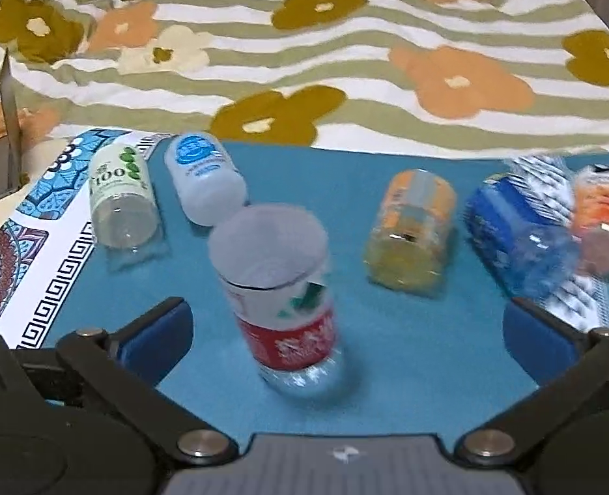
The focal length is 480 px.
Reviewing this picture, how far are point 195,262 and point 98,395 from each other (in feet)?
1.113

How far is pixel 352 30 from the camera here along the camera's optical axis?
3.151 feet

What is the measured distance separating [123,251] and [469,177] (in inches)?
13.07

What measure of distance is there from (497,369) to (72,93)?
1.070m

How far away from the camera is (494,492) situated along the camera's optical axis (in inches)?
1.94

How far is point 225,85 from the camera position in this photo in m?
0.956

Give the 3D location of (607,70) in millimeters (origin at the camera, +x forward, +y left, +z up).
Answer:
(827, -635, 357)

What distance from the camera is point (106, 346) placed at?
0.098 metres

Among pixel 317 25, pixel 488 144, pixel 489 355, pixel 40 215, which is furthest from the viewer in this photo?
pixel 317 25

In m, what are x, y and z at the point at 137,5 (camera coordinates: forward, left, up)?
(1.260, 0.516, 0.702)

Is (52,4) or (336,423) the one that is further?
(52,4)

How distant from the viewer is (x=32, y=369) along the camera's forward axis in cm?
8.4

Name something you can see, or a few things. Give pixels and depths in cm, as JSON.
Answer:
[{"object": "upright cup", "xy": [282, 295], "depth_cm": 23.7}]

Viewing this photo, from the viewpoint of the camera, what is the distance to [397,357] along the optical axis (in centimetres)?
33.3

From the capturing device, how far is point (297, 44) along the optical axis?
102.5cm

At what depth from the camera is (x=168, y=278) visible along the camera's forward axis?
1.313ft

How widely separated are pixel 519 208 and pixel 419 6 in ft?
3.106

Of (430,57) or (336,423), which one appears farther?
(430,57)
